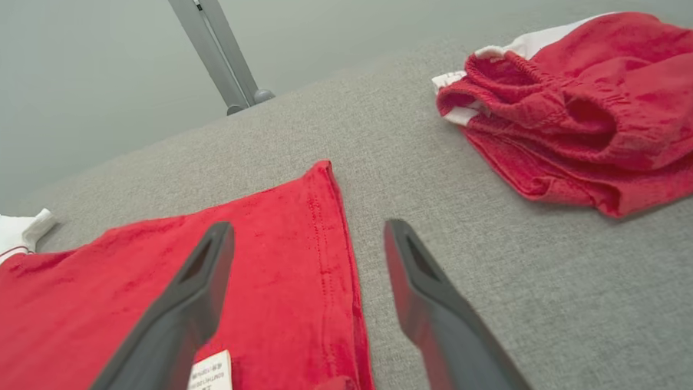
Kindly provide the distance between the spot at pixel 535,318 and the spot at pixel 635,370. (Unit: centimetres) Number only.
3.8
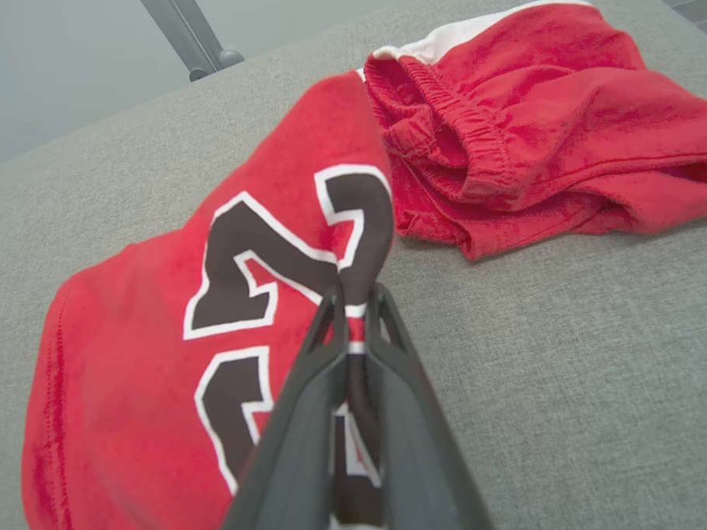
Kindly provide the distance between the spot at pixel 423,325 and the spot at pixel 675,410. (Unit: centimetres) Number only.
10.1
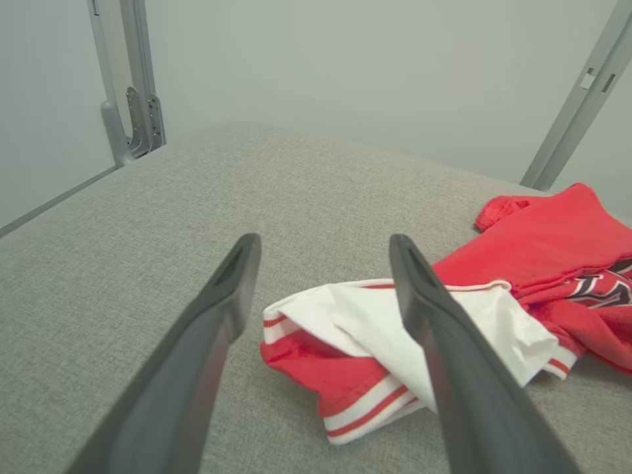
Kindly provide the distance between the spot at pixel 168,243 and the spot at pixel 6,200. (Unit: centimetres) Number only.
55.7
